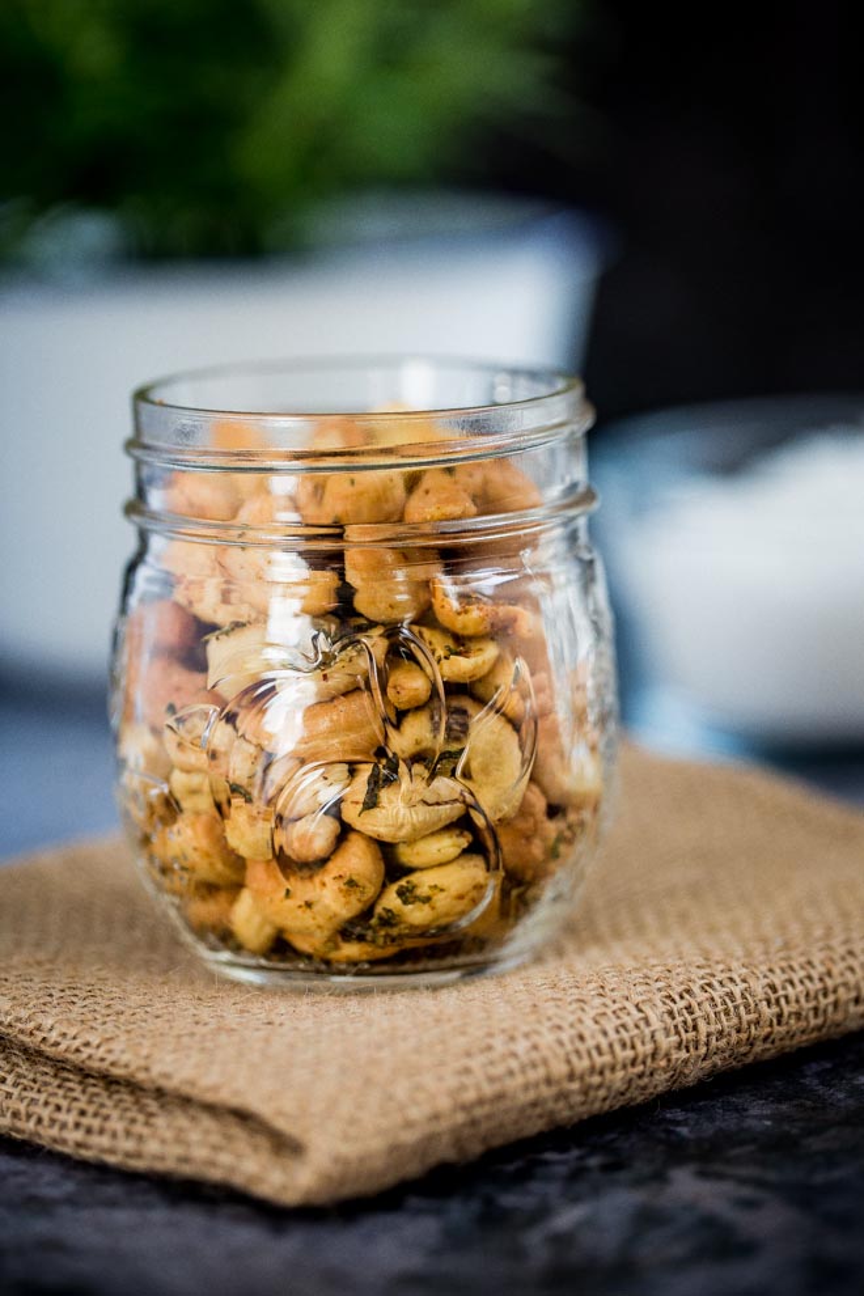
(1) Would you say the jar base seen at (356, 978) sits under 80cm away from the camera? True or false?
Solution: True.
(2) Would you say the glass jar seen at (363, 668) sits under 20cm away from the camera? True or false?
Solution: False.
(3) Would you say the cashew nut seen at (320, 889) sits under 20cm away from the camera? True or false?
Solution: False.
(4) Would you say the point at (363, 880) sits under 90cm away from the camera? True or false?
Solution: True.
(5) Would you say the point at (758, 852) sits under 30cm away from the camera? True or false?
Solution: False.
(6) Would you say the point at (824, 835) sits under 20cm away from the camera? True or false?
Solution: False.
